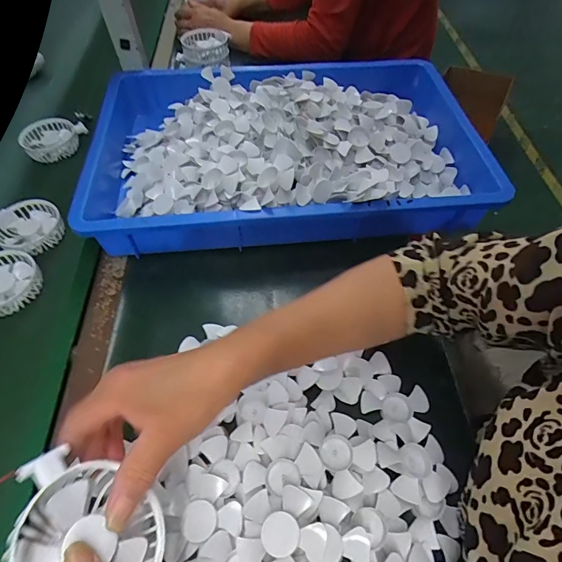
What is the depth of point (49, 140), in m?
0.663
